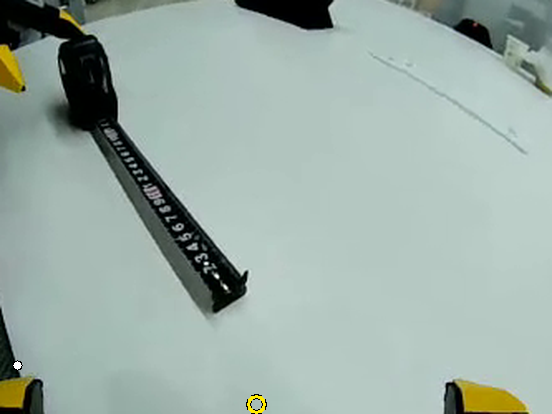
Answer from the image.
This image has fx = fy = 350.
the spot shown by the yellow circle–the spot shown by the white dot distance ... 139 millimetres
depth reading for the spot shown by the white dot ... 146 millimetres
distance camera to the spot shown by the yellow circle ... 162 millimetres
